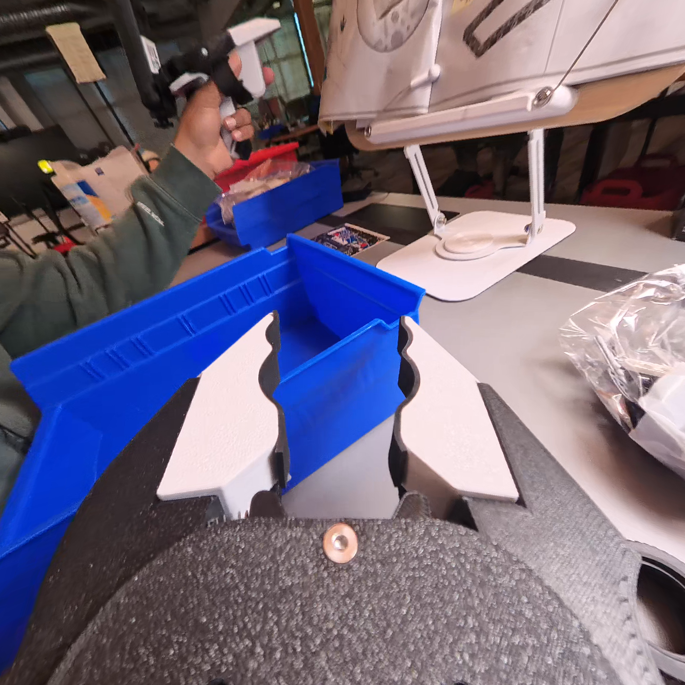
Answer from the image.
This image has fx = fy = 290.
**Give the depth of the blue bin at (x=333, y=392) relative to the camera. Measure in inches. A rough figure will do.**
approximately 7 inches

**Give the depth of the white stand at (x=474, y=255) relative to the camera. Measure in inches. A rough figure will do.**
approximately 15 inches

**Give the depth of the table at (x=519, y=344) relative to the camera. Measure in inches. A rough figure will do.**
approximately 10 inches

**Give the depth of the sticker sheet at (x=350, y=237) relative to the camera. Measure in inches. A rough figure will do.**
approximately 22 inches

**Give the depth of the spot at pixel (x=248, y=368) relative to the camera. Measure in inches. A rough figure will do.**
approximately 4 inches

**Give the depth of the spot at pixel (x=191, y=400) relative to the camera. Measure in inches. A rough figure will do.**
approximately 3 inches

